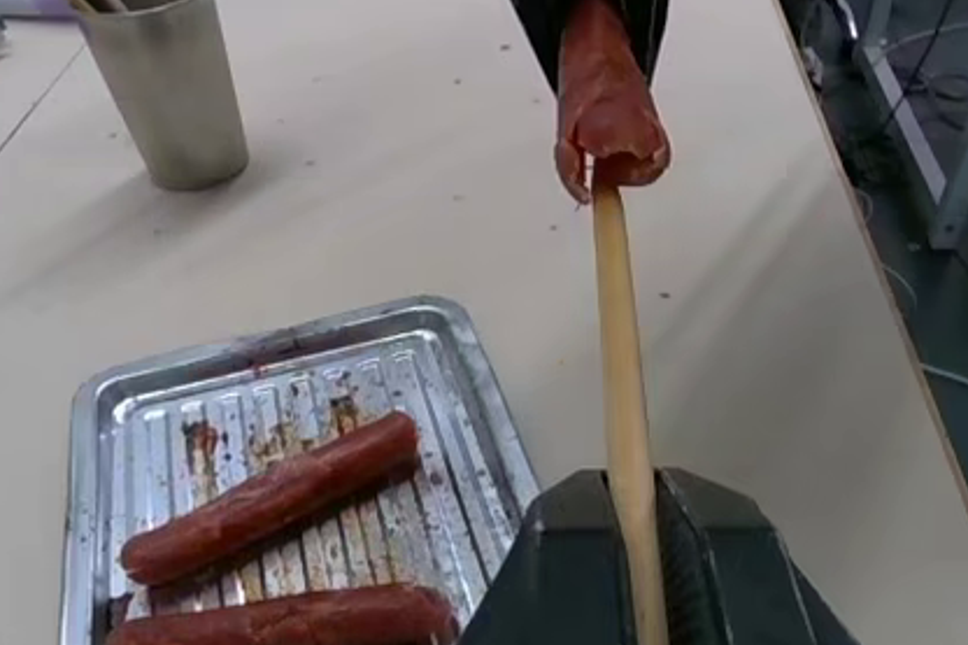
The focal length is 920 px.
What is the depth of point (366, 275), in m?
0.370
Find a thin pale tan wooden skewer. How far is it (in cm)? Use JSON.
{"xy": [629, 466], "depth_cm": 9.4}
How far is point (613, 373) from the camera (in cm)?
10.5
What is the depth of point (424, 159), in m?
0.435
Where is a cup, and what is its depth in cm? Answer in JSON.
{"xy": [159, 52], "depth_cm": 38.1}
